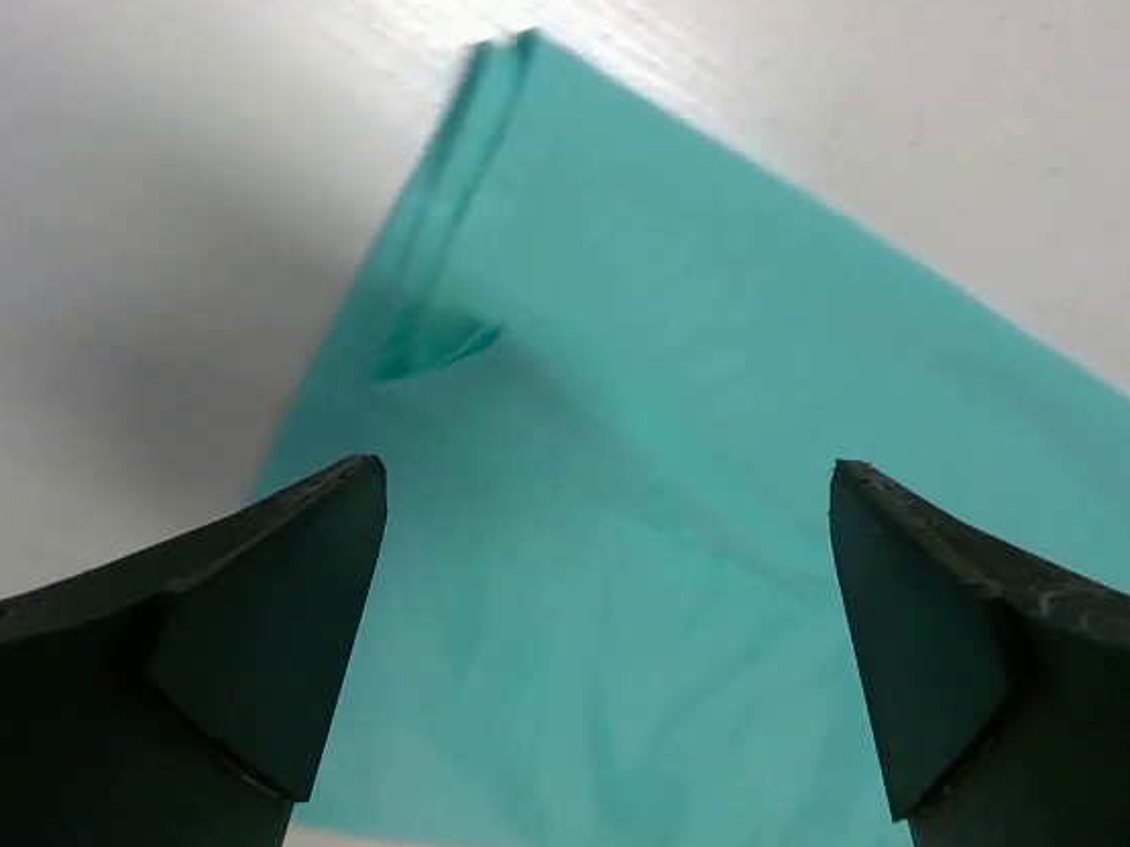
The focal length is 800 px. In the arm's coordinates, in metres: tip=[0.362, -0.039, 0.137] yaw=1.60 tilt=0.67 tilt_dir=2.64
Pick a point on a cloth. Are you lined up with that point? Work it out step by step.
Cloth: pixel (609, 349)
Going straight down, the gripper lands at: (477, 326)
Gap right in the picture ~ 0.045 m
Gap up in the picture ~ -0.012 m
Picture right, in the arm's axes = (cos(yaw), sin(yaw)) = (cos(1.60), sin(1.60)) = (-0.029, 1.000)
Picture up, in the arm's axes = (-sin(yaw), cos(yaw)) = (-1.000, -0.029)
Move = gap right * picture right + gap up * picture up = 0.045 * (-0.029, 1.000) + (-0.012) * (-1.000, -0.029) = (0.011, 0.045) m
Goal = tip + move = (0.362, -0.039) + (0.011, 0.045) = (0.373, 0.006) m
Distance to move = sqrt(0.011**2 + 0.045**2) = 0.046 m
Lined up (within 0.02 m)? 0.046 >= 0.02, so no
